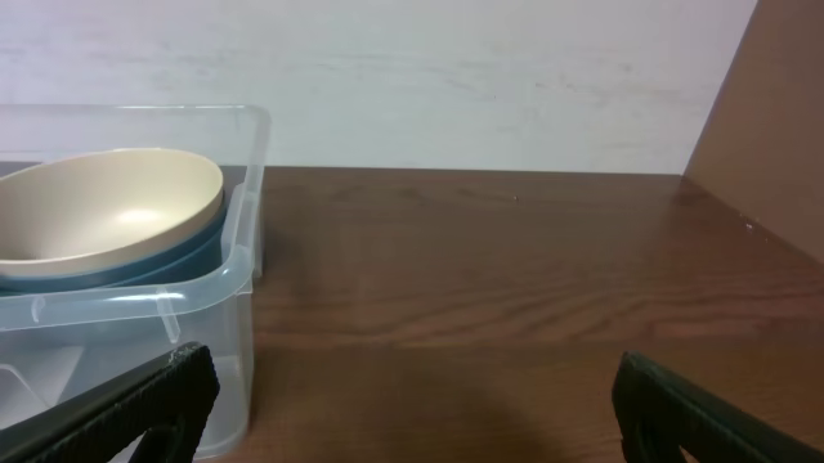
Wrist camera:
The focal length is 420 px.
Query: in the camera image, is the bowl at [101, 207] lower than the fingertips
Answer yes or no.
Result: no
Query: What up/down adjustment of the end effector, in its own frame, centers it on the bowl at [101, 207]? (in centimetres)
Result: down by 5.7 cm
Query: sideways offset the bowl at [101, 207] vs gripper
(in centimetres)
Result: left by 26.0 cm
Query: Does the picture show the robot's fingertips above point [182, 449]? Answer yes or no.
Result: yes
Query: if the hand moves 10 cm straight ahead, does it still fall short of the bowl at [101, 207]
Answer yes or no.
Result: yes
